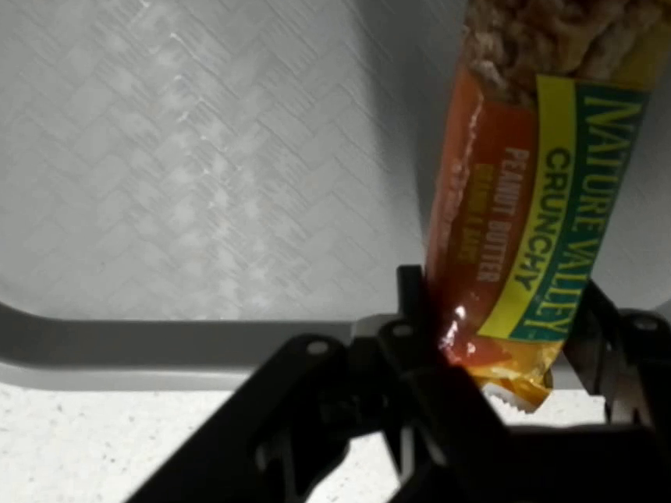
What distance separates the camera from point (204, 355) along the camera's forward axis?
207mm

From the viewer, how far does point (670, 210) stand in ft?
0.607

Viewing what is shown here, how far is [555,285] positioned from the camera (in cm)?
12.8

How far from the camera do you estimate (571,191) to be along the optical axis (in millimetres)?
116

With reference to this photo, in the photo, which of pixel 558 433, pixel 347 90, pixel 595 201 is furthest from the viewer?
pixel 347 90

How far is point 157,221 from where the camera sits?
0.192m

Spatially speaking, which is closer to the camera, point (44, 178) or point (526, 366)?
point (526, 366)

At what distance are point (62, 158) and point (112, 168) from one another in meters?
0.015

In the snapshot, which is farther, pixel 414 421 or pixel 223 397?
pixel 223 397

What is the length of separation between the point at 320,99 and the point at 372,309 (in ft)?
0.258

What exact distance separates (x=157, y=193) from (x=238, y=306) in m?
0.049

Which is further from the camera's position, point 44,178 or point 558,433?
point 44,178

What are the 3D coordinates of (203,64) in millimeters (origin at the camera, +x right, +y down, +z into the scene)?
(-37, -54, 166)

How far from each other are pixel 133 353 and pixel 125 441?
6.3cm

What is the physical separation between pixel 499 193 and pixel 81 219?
13.8cm

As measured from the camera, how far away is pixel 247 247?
19.6 centimetres

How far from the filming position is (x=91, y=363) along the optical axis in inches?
8.13

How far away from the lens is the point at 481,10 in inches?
4.29

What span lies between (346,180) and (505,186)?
7.2 centimetres

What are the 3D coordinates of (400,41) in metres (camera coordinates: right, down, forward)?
(0.019, -0.060, 0.160)

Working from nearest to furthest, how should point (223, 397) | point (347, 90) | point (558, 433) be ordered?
point (558, 433) < point (347, 90) < point (223, 397)

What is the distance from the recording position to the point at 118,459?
25.5 cm

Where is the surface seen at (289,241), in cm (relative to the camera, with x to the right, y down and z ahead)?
(-1.5, -0.3, 19.4)
